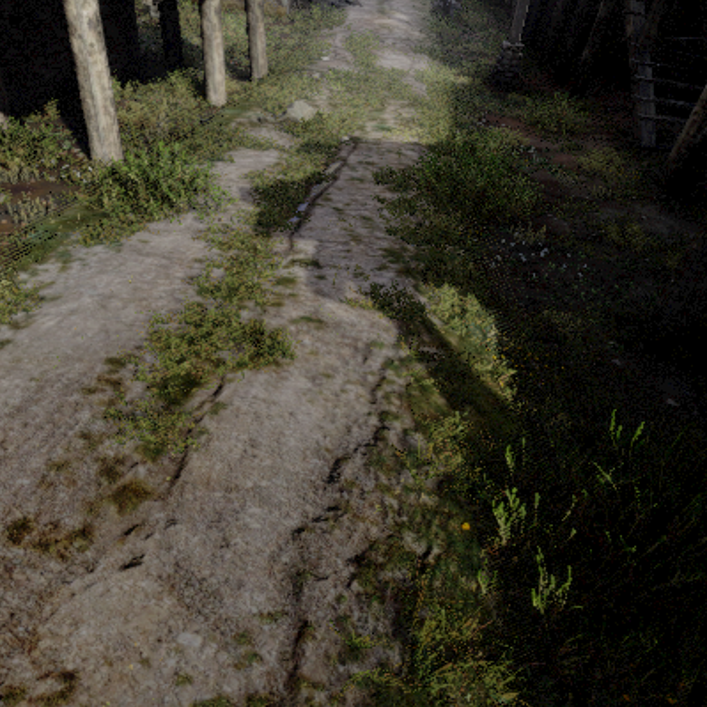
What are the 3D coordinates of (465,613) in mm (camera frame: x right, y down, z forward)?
(615, 1384, 3273)

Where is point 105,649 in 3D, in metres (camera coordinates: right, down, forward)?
(-1.14, 1.35, 2.89)

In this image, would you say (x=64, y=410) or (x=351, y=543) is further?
(x=64, y=410)

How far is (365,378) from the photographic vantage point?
15.0 feet

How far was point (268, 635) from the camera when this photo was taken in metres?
3.00

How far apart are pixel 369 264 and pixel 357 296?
724 mm

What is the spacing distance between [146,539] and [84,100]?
21.9 ft

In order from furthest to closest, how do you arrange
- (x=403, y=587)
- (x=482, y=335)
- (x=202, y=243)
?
(x=202, y=243), (x=482, y=335), (x=403, y=587)

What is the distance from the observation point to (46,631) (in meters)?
2.93

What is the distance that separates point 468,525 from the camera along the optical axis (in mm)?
3702

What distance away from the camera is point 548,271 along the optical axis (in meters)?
6.97

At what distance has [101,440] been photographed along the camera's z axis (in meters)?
3.81

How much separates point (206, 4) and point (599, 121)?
394 inches

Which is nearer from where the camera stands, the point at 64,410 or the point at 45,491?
the point at 45,491

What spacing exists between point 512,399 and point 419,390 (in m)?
0.78

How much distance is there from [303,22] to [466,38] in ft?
23.5

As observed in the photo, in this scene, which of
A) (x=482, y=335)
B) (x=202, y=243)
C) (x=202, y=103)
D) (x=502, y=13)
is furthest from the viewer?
(x=502, y=13)

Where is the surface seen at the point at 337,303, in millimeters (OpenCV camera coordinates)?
(-143, -504, 5468)

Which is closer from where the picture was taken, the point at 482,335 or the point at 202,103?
the point at 482,335

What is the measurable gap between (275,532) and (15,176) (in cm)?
663

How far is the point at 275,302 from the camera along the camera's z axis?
5.41 meters

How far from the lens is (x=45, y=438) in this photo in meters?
3.75

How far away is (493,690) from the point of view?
301 centimetres
